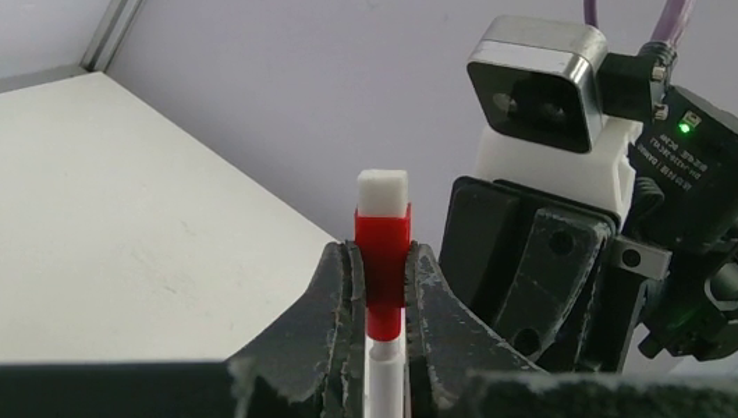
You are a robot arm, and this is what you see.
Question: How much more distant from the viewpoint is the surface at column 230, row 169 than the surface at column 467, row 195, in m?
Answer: 0.613

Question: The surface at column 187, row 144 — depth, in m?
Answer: 0.813

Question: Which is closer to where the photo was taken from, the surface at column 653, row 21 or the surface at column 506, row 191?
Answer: surface at column 506, row 191

